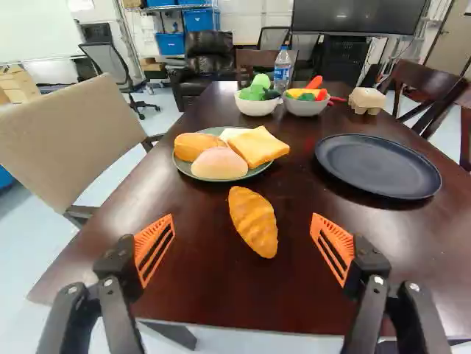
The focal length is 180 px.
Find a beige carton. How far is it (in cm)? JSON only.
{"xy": [367, 100], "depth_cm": 62.2}
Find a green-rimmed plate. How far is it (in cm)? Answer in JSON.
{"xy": [183, 167], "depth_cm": 39.9}
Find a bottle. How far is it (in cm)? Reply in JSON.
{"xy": [282, 69], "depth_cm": 67.6}
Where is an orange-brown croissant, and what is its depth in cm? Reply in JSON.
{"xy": [254, 222], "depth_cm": 25.0}
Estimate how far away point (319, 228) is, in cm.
16.7
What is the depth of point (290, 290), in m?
0.218
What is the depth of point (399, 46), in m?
3.050
